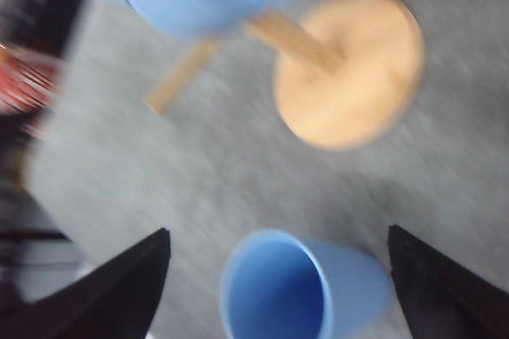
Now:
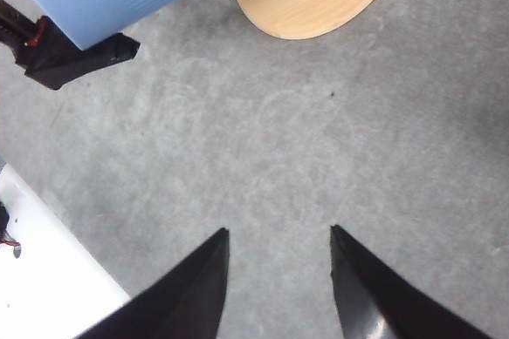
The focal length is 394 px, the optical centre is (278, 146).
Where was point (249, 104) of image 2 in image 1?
[298, 202]
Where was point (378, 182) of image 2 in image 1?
hidden
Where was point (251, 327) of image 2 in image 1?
out of view
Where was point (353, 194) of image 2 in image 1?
hidden
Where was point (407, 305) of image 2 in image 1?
on the gripper
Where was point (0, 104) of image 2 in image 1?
[85, 209]
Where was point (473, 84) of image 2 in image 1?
[498, 180]
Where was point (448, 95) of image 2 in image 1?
[477, 190]
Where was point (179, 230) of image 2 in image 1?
hidden
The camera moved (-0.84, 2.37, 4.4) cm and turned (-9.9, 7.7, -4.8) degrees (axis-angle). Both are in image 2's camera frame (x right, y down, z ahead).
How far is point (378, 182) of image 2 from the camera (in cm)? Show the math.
Match in image 1: hidden, so can't triangulate
Depth by eye ≈ 26.8 cm
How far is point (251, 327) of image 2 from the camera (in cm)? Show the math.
Match in image 1: out of view, so can't triangulate
Depth by eye ≈ 30.9 cm
